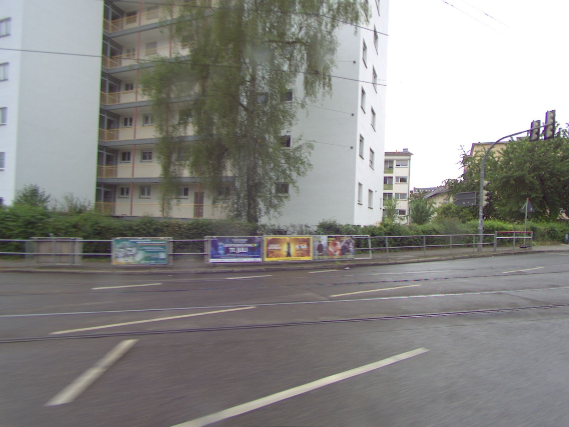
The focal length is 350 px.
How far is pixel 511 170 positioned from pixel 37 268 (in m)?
33.8

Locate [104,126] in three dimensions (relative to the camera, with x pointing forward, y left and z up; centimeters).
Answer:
(2778, 1417, 654)

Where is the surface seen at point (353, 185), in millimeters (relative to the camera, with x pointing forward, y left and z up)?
(19958, -3961, 1514)

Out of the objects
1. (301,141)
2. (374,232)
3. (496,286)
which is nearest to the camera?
(496,286)

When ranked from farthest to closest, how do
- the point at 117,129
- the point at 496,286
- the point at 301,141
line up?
the point at 117,129
the point at 301,141
the point at 496,286

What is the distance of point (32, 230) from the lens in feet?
49.3

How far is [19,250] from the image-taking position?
15522 mm

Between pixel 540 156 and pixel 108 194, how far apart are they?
123ft

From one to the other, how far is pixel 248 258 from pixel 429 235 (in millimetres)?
11641

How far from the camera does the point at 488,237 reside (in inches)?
894

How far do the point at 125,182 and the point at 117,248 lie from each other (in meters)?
18.3

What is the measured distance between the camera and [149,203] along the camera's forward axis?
27.5 m

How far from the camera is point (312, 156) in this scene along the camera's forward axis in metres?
20.7

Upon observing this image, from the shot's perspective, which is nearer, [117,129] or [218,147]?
[218,147]

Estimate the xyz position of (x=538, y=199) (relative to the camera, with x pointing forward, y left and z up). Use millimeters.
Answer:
(33974, -24844, 1279)

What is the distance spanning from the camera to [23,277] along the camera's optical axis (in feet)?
30.7

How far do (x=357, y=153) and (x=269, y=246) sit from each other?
10294 mm

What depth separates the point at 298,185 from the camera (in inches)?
827

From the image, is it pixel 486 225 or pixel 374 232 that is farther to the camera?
pixel 486 225

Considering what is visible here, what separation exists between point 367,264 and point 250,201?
292 inches

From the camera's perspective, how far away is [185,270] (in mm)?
11534

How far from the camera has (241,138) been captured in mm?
14630

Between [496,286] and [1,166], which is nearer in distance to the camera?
[496,286]
